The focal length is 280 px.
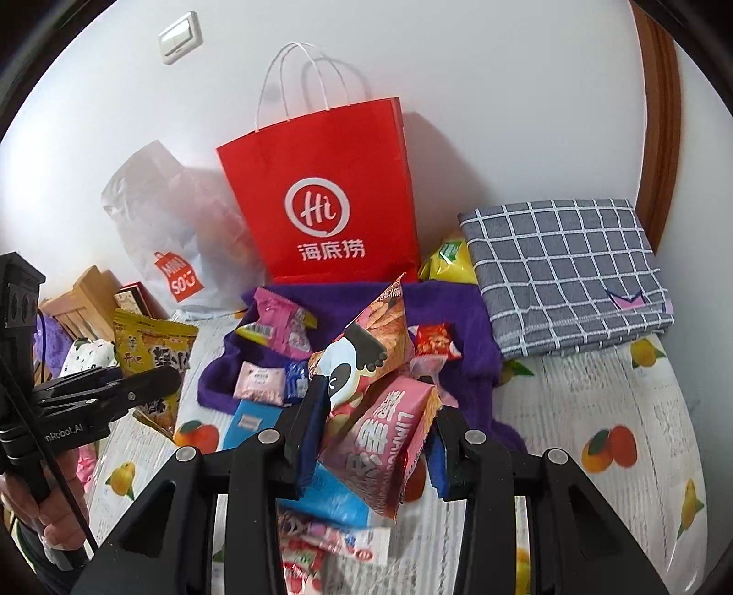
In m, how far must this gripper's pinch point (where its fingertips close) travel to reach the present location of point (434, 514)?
0.171

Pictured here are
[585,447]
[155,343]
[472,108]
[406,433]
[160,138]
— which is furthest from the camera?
[160,138]

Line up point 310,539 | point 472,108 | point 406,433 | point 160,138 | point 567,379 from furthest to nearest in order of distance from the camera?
point 160,138 → point 472,108 → point 567,379 → point 310,539 → point 406,433

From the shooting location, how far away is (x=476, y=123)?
12.75 inches

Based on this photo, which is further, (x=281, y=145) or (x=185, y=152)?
(x=185, y=152)

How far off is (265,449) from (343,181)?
0.982 feet

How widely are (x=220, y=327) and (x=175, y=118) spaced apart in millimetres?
398

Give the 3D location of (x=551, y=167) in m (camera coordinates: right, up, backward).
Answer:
(0.288, 0.232, -0.343)

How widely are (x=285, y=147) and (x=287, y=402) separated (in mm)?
295

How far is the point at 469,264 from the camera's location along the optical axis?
0.372m

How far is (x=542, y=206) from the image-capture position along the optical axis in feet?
1.158

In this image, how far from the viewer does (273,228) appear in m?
0.361

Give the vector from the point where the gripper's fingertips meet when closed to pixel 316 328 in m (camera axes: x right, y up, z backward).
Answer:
(-0.077, 0.014, -0.259)

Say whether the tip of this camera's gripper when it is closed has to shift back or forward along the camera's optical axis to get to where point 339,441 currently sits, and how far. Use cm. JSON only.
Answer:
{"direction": "back", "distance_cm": 3.6}

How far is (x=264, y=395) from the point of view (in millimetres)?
305

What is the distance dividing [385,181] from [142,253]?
41.4cm

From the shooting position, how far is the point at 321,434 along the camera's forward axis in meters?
0.093

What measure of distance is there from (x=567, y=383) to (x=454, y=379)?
0.456 feet

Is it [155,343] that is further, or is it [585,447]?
[585,447]

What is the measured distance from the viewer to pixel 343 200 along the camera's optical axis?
0.320 metres

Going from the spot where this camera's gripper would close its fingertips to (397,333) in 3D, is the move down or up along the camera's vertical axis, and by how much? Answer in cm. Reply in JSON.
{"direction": "up", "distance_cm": 2.8}

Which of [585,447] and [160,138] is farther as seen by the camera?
[160,138]

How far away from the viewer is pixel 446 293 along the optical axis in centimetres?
36.4

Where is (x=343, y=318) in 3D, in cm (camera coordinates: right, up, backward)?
(-3.9, -0.9, -39.8)

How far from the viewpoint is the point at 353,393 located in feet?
0.314

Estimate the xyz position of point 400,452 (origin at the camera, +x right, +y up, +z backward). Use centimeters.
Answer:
(0.9, -4.5, -8.3)

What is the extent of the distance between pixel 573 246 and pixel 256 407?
0.463m
